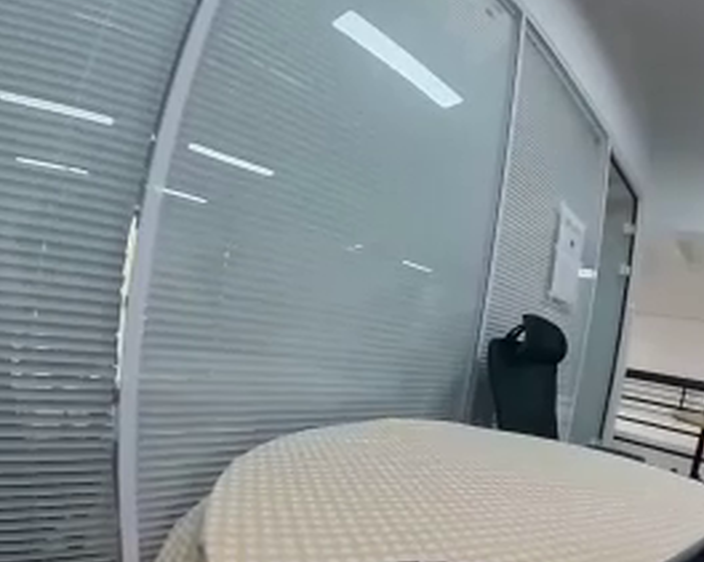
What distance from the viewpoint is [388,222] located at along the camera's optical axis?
3.563 ft

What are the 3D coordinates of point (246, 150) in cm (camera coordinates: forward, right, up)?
(84.4, -21.8, 27.4)

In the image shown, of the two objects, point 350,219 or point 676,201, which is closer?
point 350,219

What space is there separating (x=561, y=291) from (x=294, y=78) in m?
1.50

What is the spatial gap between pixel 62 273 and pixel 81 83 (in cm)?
33.0

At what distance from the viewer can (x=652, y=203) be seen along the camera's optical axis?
2.70m

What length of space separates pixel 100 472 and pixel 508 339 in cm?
120.6

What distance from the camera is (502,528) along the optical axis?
41.4 centimetres

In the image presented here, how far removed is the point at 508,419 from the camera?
1.19 metres

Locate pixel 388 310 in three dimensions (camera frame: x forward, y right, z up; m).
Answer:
(1.091, 0.097, -0.078)

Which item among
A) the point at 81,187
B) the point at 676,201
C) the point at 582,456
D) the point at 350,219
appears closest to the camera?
the point at 81,187

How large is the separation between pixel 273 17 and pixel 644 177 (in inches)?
116.11

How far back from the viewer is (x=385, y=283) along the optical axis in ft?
3.56

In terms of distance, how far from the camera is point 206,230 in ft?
2.61

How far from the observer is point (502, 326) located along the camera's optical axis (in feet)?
4.76

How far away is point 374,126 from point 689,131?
3064 mm

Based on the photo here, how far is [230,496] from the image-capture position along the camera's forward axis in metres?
0.45

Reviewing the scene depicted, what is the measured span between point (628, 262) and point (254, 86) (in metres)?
2.93

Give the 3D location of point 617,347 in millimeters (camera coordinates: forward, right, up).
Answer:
(2597, 1976, -432)

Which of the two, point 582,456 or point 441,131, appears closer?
point 582,456

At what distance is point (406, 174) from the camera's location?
3.684ft

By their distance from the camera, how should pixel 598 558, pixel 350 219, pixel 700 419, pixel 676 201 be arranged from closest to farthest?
pixel 598 558
pixel 350 219
pixel 700 419
pixel 676 201
